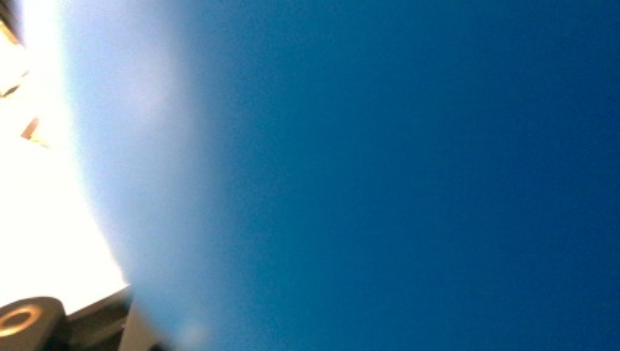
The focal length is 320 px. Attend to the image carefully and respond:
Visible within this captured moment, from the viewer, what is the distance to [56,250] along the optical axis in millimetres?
307

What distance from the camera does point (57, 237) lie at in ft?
1.031

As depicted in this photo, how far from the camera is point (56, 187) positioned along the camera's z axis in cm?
34.5

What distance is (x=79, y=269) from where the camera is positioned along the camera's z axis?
0.309 metres

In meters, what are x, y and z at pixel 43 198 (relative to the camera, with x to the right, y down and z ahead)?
(-0.284, 0.025, 0.336)

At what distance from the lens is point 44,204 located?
1.086 feet

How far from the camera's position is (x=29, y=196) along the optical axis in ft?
1.105

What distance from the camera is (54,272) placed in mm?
296

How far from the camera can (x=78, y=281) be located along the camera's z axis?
0.998ft

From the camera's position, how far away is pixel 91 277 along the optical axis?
313mm
